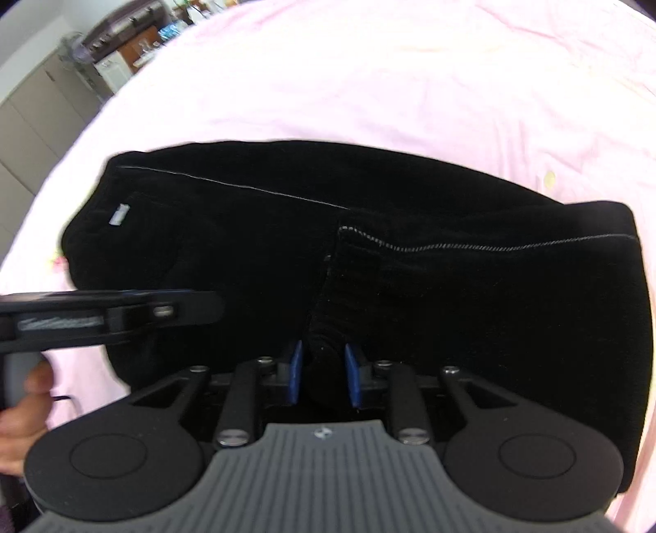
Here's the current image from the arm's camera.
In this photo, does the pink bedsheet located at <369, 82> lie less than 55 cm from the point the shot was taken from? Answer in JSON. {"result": true}
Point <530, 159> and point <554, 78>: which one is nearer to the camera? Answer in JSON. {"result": "point <530, 159>"}
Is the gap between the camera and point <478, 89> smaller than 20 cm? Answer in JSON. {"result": false}
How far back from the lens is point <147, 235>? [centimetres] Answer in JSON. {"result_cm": 22.4}
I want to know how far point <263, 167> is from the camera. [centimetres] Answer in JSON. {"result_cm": 23.0}
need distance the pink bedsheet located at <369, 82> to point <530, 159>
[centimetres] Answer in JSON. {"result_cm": 21.2}
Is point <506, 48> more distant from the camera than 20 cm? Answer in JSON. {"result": true}
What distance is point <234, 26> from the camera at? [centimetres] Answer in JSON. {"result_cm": 57.7}
